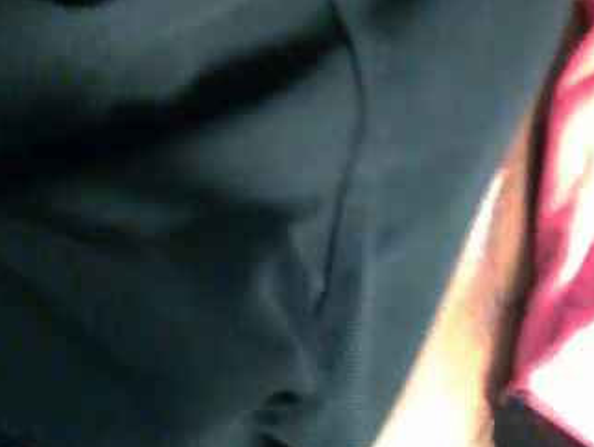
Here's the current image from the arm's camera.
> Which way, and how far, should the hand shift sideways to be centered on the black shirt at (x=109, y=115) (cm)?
3.2 cm left or so.
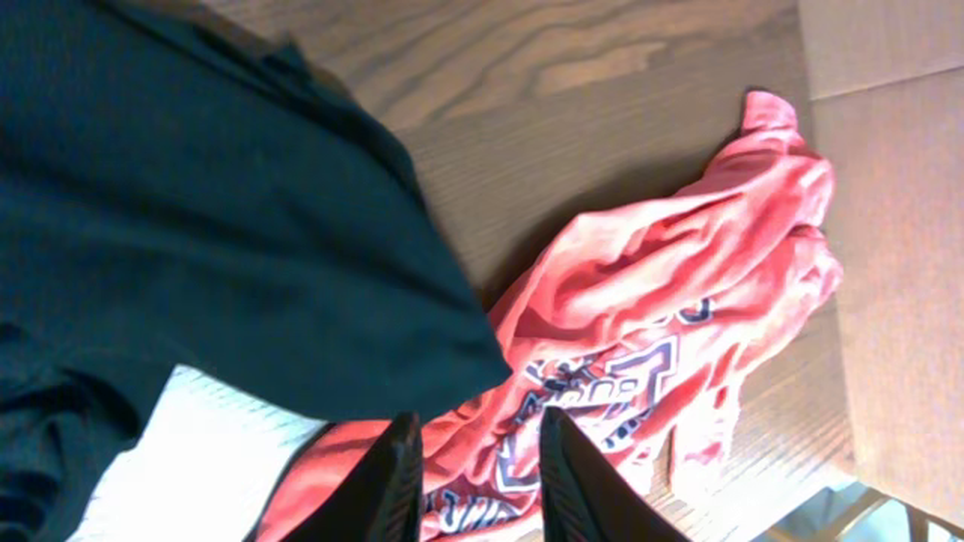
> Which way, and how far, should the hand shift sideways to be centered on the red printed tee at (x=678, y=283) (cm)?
14.8 cm right or so.
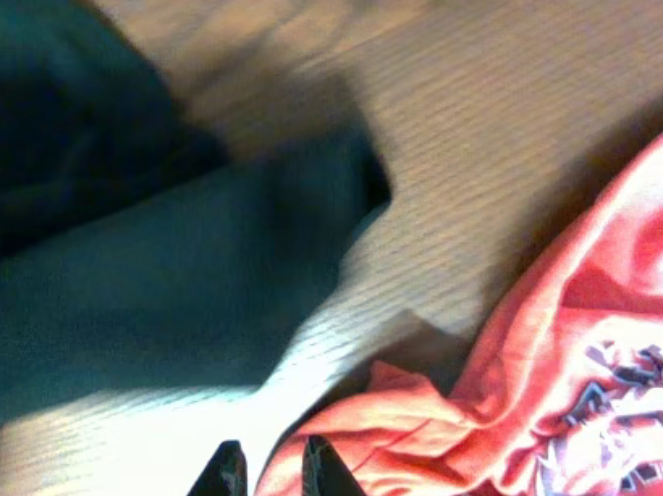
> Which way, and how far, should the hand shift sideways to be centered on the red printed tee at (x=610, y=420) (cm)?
16.8 cm right or so.
